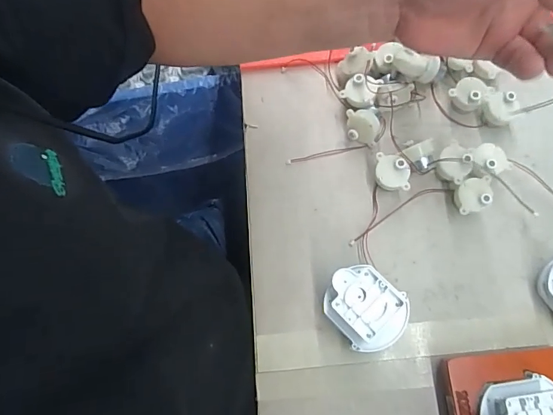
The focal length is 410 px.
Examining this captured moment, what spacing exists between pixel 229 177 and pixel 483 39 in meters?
0.716

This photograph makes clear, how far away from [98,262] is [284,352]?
189 mm

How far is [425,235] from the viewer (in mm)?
383

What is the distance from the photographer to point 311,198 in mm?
407

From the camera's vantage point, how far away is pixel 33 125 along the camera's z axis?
23.4cm

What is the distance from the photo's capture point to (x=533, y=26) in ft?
0.840

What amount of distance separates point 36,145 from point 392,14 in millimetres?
227

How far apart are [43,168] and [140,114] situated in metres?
0.477

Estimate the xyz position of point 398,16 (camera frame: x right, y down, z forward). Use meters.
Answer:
(0.080, -0.124, 0.265)

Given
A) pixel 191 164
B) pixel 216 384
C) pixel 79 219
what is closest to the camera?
pixel 79 219

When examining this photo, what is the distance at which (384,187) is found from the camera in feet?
1.293

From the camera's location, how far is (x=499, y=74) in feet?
1.331

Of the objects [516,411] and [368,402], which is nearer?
[516,411]

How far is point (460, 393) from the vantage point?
31.6 cm

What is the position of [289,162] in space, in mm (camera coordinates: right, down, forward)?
(13, -46, 418)

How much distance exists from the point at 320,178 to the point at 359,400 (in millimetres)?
206

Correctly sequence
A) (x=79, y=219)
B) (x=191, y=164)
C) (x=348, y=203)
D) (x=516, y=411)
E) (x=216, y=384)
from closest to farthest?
(x=79, y=219), (x=516, y=411), (x=216, y=384), (x=348, y=203), (x=191, y=164)

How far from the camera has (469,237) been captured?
37.7cm

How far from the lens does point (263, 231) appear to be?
407 mm

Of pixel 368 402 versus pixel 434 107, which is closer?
pixel 368 402

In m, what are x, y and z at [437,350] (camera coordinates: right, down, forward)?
(0.141, 0.125, 0.353)

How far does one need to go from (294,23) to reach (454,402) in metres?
0.311

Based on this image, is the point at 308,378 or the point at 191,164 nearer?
the point at 308,378
